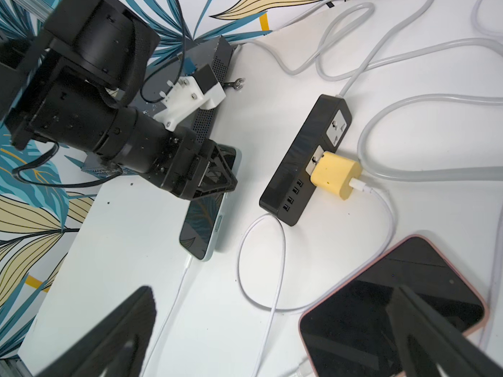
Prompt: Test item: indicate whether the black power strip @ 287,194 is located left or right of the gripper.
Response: right

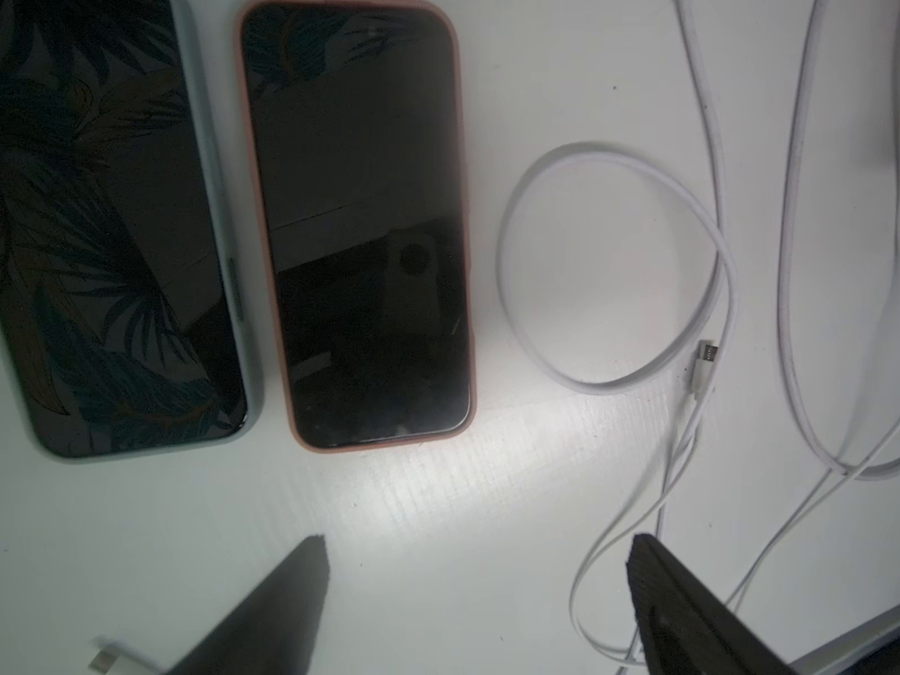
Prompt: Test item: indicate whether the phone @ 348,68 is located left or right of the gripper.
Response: left

